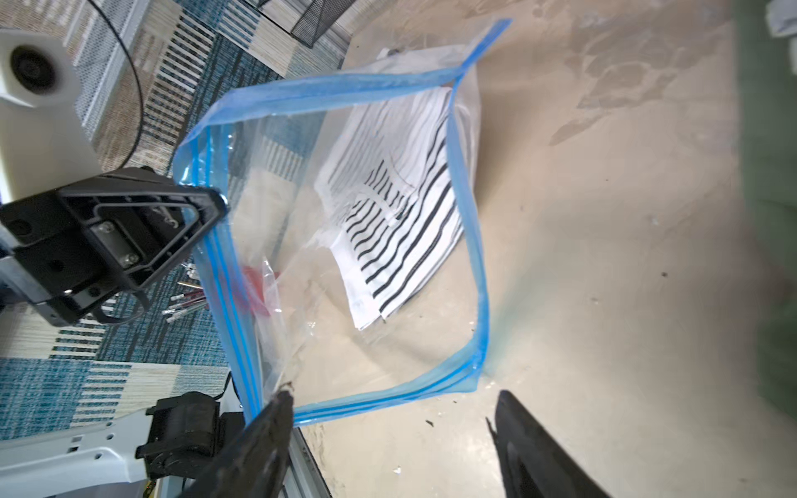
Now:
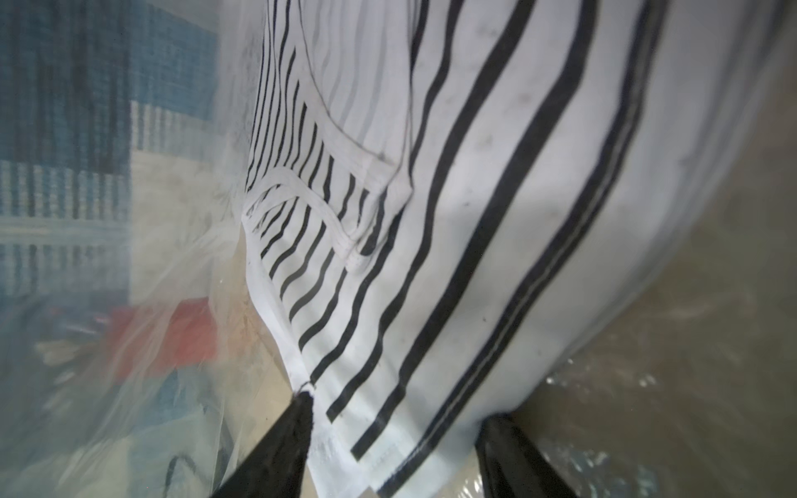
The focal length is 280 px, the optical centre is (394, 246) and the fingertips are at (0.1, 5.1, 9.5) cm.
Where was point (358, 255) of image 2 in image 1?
[395, 219]
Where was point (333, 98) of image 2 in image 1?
[397, 161]
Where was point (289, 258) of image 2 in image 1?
[358, 224]
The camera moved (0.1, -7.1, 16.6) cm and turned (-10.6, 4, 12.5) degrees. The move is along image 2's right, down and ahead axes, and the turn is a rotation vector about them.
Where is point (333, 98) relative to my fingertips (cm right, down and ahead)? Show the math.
Match in image 1: (397, 161)
Lens distortion: small, but non-square pixels can throw off triangulation
Estimated depth ≈ 14.4 cm
Right of the camera ≈ -3.2 cm
Down from the camera ≈ -7.1 cm
Offset = (right, down, depth) − fingertips = (-3.2, -7.1, 14.4) − (0.1, 5.1, 9.5) = (-3.3, -12.2, 4.9) cm
If I closed now, would that point be between the fingertips? no
